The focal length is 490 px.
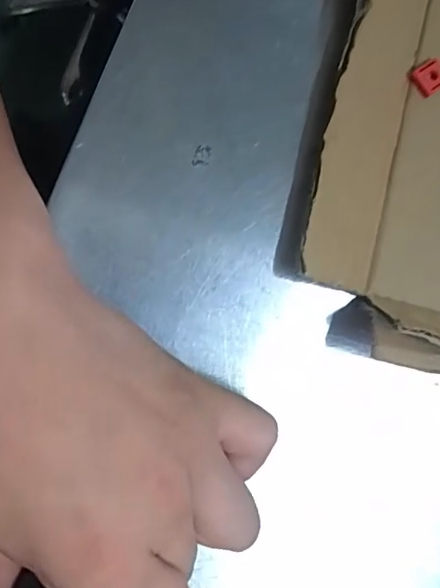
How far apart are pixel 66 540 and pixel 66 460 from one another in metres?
0.020

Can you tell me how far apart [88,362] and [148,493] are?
0.139 ft

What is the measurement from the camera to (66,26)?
406 mm

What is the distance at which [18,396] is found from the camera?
0.139 metres

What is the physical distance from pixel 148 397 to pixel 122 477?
0.083ft

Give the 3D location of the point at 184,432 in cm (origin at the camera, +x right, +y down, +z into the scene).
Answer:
(-1.2, 4.4, 16.0)

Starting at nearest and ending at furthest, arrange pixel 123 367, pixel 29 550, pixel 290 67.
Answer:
pixel 29 550 < pixel 123 367 < pixel 290 67

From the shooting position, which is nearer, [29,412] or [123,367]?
[29,412]

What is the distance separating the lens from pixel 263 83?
1.189 ft

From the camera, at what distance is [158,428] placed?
0.154 metres

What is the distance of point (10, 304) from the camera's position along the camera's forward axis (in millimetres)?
148

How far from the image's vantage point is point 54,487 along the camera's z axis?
135mm

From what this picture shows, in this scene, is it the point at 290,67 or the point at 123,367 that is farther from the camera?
the point at 290,67

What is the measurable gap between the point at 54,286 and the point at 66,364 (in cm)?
2.7

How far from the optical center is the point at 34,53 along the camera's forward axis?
448 mm

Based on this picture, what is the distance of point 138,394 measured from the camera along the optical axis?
0.512 feet

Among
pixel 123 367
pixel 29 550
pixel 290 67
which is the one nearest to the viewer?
pixel 29 550

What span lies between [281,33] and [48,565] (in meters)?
0.322

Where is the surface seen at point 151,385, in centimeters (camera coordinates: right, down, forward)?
(-2.3, 3.0, 16.1)

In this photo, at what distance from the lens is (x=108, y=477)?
140 millimetres

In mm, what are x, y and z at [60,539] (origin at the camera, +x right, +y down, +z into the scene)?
(-43, 65, 133)
